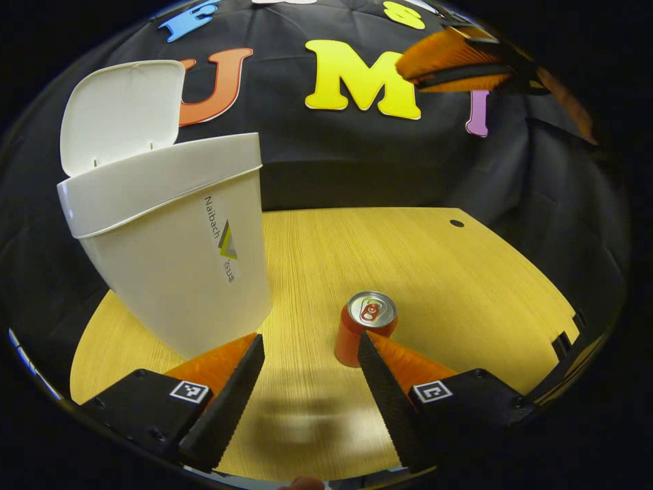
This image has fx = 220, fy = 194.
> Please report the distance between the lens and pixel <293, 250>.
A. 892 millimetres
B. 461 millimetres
B.
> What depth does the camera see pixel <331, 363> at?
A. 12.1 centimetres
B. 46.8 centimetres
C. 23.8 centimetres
C.
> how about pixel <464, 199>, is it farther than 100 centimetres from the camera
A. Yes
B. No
B.
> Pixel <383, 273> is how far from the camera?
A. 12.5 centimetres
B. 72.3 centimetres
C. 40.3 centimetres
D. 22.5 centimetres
C.
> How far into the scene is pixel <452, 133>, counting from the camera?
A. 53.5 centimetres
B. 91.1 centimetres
A.
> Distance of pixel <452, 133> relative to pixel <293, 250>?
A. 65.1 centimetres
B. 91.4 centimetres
A.
